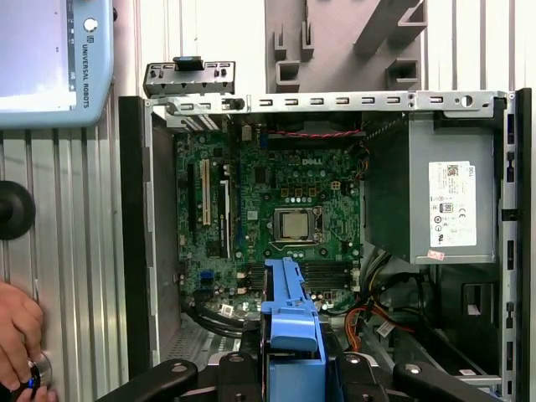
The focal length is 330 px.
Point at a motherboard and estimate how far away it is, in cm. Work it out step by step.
Location: (257, 200)
Endpoints: (178, 222), (358, 217)
Span in pixels = √((358 − 178)² + (222 − 217)²) = 180 px
True span ≈ 24.1 cm
Distance from the camera = focal length × true span ÷ span in pixels = 330 × 24.1 ÷ 180 = 44.2 cm
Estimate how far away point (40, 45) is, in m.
0.422
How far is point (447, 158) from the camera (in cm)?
30.0
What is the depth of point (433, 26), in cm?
45.2
